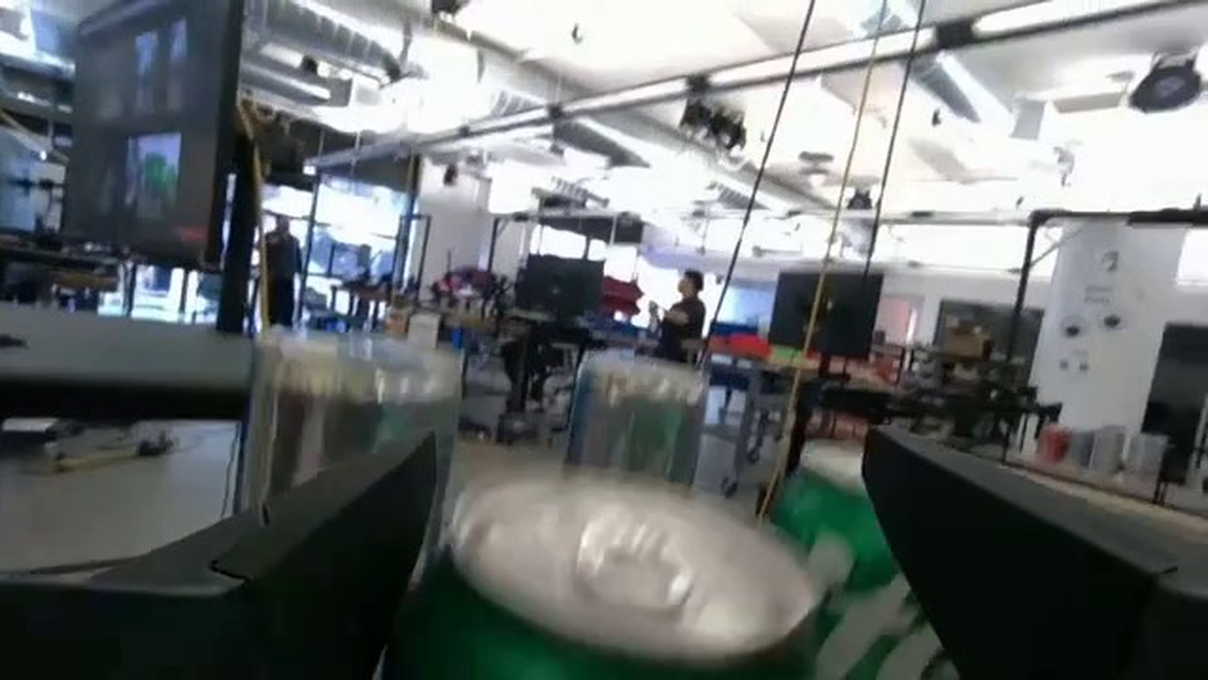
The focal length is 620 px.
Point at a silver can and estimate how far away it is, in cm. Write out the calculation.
Pixel: (638, 395)
Edges: (572, 404), (700, 427)
Size in the image = sqrt((700 - 572)**2 + (427 - 404)**2) = 130 px
Actual size ~ 5.2 cm
Depth = focal length * actual size / size in the image = 620 * 5.2 / 130 = 24.8 cm
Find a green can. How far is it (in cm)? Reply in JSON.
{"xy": [601, 582], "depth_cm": 7.9}
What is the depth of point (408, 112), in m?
4.900
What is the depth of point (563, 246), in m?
5.415
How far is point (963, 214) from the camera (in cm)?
454.6
